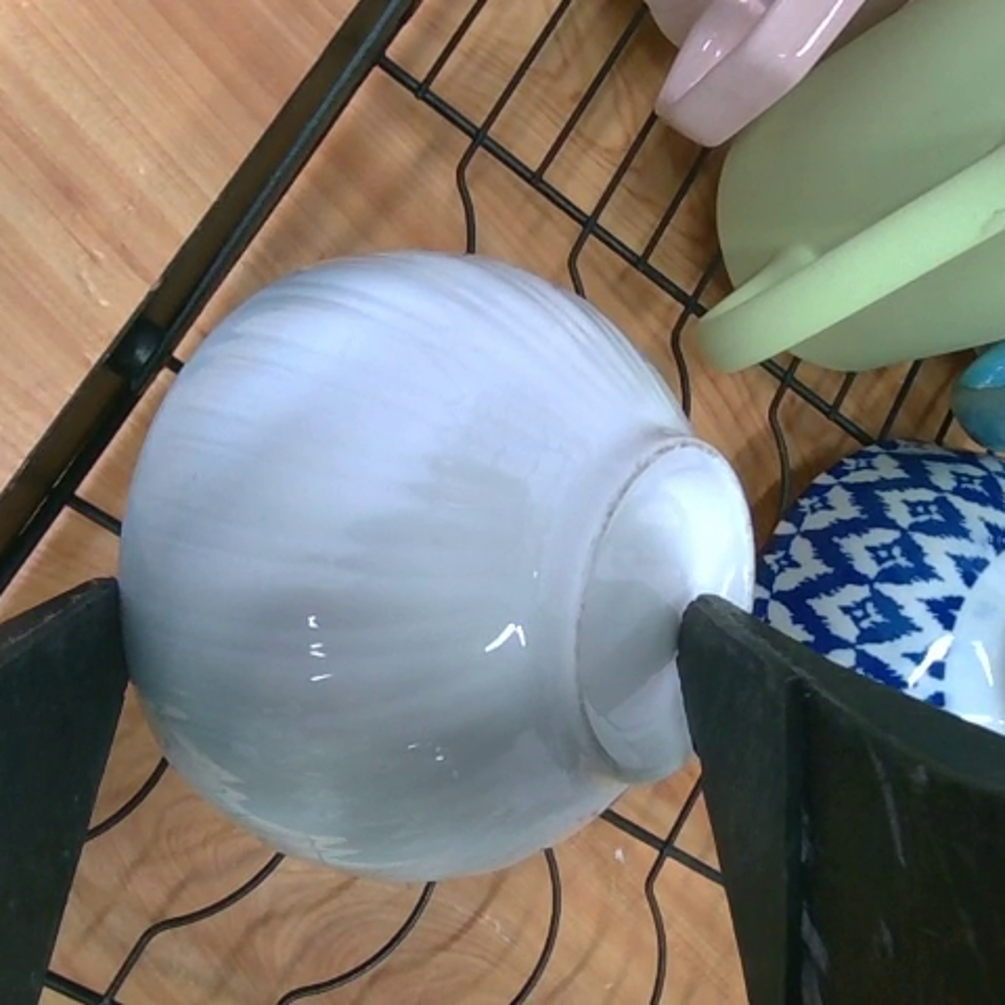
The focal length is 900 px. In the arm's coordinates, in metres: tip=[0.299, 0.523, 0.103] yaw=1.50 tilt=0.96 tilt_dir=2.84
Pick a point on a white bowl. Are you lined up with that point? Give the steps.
White bowl: at (396, 553)
Spot straight below the gripper: (401, 605)
Gap right in the image ≈ -0.008 m
Gap up in the image ≈ 0.009 m
Image right, in the arm's axes = (cos(yaw), sin(yaw)) = (cos(1.50), sin(1.50)) = (0.071, 0.997)
Image up, in the arm's axes = (-sin(yaw), cos(yaw)) = (-0.997, 0.071)
Move = gap right · image right + gap up · image up = -0.008 · (0.071, 0.997) + 0.009 · (-0.997, 0.071) = (-0.010, -0.007) m
Goal = tip + move = (0.299, 0.523) + (-0.010, -0.007) = (0.289, 0.516) m
Length of the move = √((-0.010)² + (-0.007)²) = 0.012 m
Lined up (within 0.02 m)? 0.012 < 0.02, so yes
